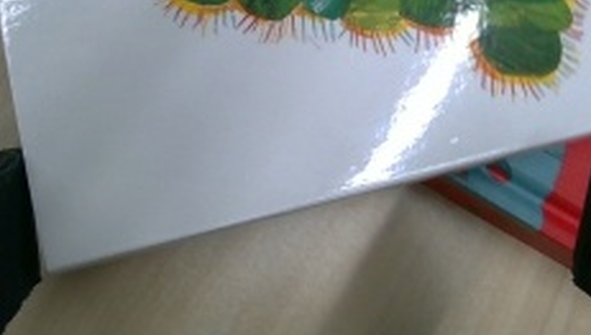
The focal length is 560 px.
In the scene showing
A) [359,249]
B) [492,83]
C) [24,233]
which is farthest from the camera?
[359,249]

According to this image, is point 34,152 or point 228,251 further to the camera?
point 228,251

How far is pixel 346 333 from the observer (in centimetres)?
11.9

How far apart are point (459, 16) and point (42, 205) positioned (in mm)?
78

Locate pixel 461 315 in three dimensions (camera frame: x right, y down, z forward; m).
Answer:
(0.036, 0.032, 0.126)

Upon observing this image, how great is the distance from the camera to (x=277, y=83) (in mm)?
90

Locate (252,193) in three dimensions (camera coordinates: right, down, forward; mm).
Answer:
(-7, 4, 86)

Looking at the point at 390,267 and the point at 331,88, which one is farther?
the point at 390,267

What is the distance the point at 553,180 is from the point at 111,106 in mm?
96

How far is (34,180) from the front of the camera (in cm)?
8.0

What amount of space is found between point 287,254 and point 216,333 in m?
0.022

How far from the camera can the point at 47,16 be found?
0.083 metres

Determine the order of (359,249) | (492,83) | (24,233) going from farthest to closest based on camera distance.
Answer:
(359,249) → (492,83) → (24,233)

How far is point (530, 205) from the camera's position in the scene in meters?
0.124

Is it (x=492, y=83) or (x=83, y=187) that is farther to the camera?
(x=492, y=83)

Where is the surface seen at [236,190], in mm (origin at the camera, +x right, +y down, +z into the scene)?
(-9, 3, 85)

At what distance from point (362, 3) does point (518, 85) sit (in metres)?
0.034

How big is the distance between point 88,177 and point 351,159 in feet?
0.137

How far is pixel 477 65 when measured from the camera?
10.1 centimetres

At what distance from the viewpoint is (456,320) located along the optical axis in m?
0.125

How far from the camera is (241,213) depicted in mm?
85

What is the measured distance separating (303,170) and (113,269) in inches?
1.84

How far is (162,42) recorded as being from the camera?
86 mm
